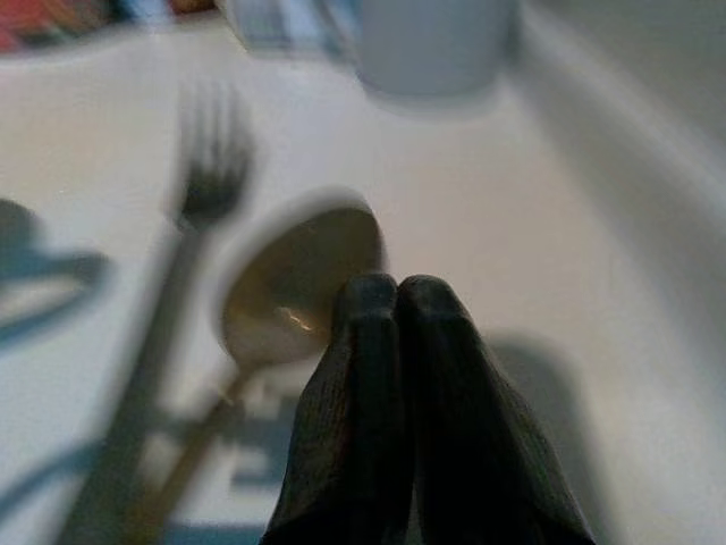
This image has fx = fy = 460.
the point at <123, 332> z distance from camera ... 4.8 inches
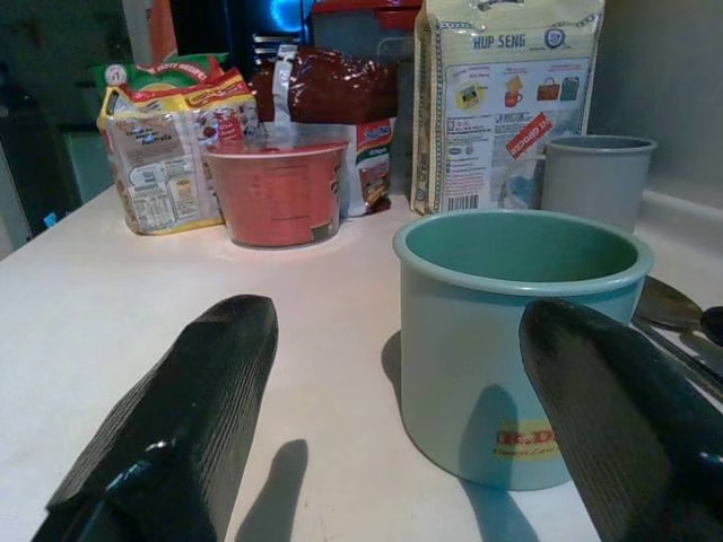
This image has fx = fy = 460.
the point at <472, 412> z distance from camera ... 6.0 inches
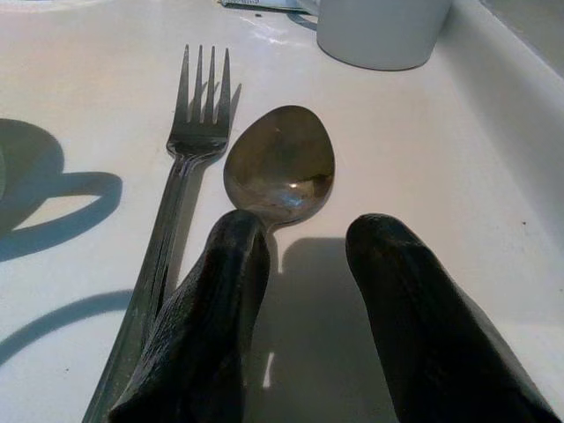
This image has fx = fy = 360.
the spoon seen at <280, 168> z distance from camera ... 5.4 inches
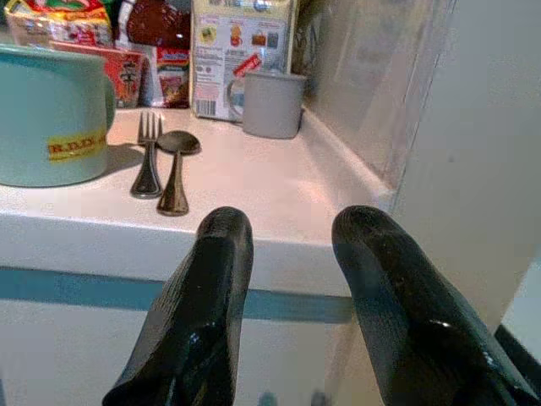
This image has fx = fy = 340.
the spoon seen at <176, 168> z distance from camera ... 10.6 inches
